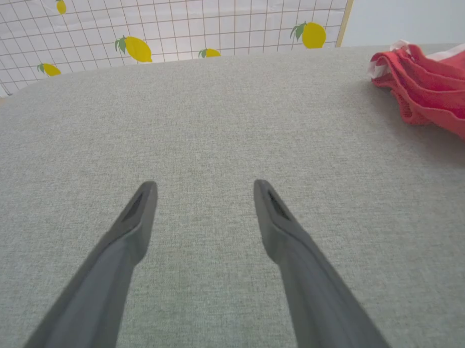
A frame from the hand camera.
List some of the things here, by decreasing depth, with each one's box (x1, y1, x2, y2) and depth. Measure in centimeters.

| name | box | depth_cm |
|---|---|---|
| lemon print panel | [38, 63, 61, 76] | 89.6 |
| lemon print panel | [115, 36, 152, 62] | 84.2 |
| lemon print panel | [290, 22, 326, 48] | 80.5 |

